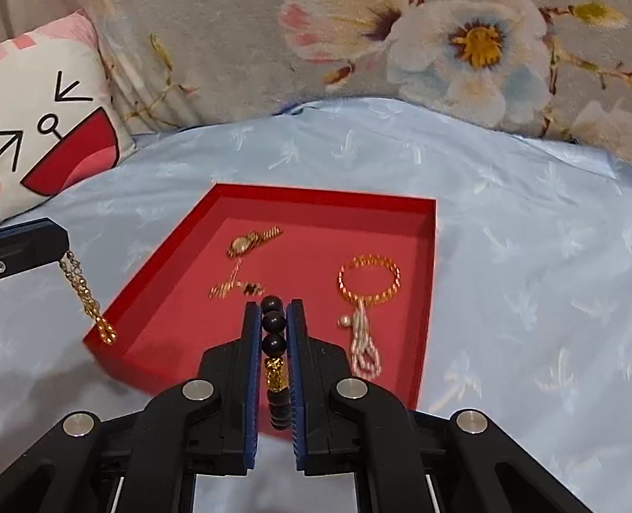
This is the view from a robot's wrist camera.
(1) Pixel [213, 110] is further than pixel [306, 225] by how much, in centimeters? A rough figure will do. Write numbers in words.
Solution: Seventeen centimetres.
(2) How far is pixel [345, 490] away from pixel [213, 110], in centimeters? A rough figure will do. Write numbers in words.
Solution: Fifty-eight centimetres.
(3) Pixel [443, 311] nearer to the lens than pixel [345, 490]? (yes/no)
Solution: No.
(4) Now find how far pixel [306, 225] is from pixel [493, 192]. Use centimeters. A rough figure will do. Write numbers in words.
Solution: Twenty-two centimetres.
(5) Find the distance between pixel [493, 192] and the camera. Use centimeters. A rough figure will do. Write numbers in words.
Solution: Forty centimetres.
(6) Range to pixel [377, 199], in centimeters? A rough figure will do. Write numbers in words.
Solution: Thirty-eight centimetres.
